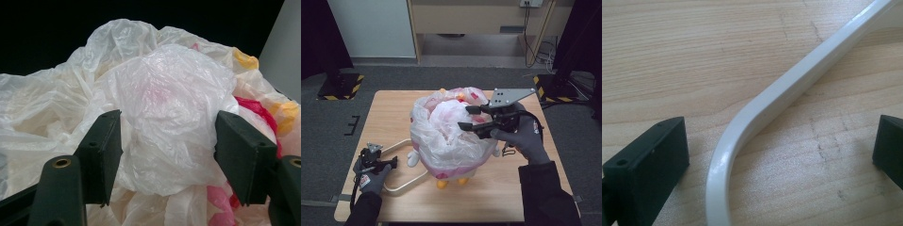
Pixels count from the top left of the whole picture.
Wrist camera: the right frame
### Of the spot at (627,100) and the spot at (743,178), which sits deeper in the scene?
the spot at (627,100)

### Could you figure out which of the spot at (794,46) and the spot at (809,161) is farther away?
the spot at (794,46)

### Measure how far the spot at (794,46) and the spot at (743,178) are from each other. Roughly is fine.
approximately 9 centimeters

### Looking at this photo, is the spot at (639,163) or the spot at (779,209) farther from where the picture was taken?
the spot at (779,209)

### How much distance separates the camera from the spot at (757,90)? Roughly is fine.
approximately 12 centimeters

